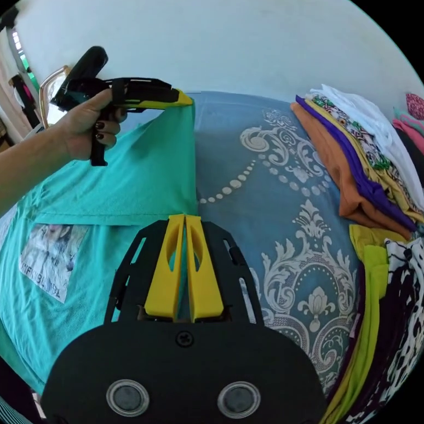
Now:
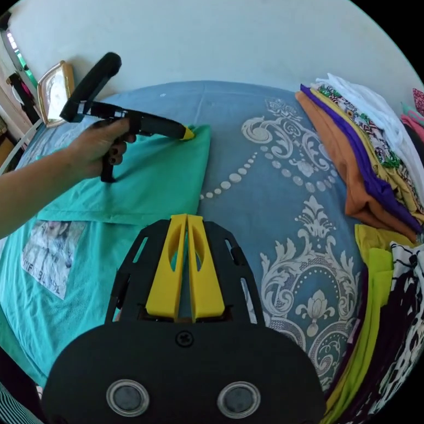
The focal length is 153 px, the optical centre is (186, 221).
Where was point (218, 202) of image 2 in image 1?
[220, 206]
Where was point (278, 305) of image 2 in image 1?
[281, 302]
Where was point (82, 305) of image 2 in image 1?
[84, 308]
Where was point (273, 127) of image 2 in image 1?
[270, 137]
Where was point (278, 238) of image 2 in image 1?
[277, 239]
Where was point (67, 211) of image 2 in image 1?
[65, 214]
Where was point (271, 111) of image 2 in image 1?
[268, 121]
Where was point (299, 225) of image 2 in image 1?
[296, 227]
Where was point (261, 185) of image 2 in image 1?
[260, 190]
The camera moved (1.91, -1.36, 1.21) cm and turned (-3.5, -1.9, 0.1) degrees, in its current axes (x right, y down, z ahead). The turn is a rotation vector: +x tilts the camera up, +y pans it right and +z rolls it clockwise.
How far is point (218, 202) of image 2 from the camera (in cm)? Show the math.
In image 1: (220, 206)
Lens distortion: small
Without the rotation = (220, 206) rotated by (3.5, 1.9, -0.1) degrees = (226, 196)
Shift in x = 226 - 218 = 8 px, too small to triangulate
Estimated depth ≈ 32.9 cm
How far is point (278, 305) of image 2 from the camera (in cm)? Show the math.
In image 1: (281, 302)
Lens distortion: too large to triangulate
Estimated depth ≈ 21.8 cm
